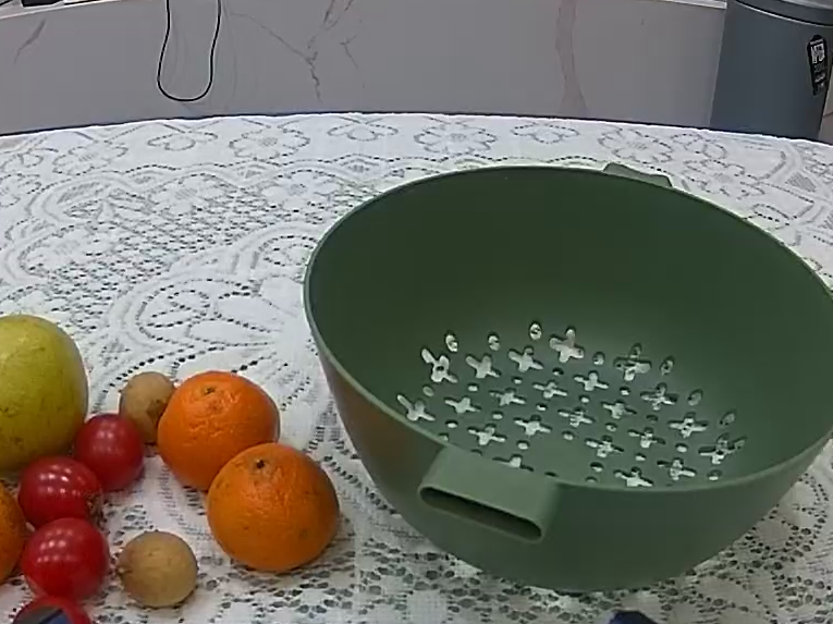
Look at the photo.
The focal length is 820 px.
Q1. If you scanned the image starting at its right edge, which would you reach last, the green colander or the red fruit at 65,557? Answer in JSON.
A1. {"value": "the red fruit"}

Q2. For a person standing opposite the camera and facing it, which side of the orange at 271,498 is the green colander on from their point of view, right or left? Answer in JSON.
A2. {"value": "left"}

Q3. To hold on to the red fruit at 65,557 with a single half-width crop, which side should I cut away, right or left? Answer in JSON.
A3. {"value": "right"}

Q4. Suppose someone pokes the orange at 271,498 so it slides left in the picture; does it go away from the centre or toward the centre of the frame? Answer in JSON.
A4. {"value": "away from the centre"}

